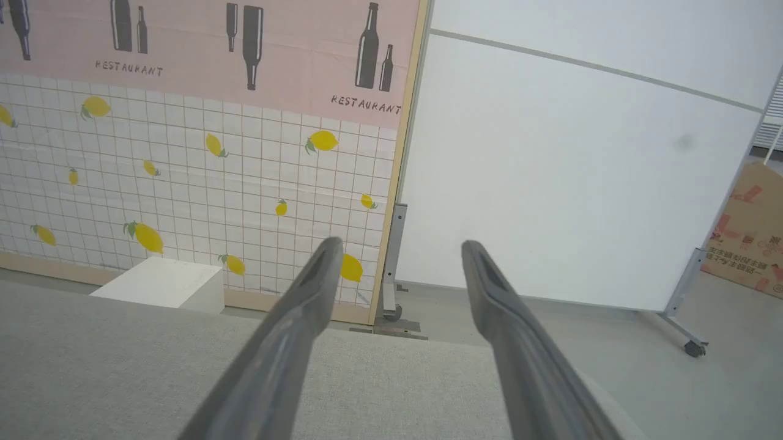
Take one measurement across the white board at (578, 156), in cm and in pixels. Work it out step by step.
Real span ≈ 77.0 cm
Endpoints: (550, 298), (596, 70)
Apparent span = √((596 - 550)² + (298 - 70)²) = 233 px
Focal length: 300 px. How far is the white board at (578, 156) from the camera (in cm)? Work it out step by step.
Depth = focal length × real span / apparent span = 300 × 77.0 / 233 = 99.1 cm
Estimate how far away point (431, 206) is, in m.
1.01
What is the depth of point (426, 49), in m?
0.85
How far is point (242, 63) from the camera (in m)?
0.72
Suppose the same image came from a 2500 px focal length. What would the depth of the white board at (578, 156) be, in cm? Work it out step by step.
Depth = focal length × real span / apparent span = 2500 × 77.0 / 233 = 826.2 cm
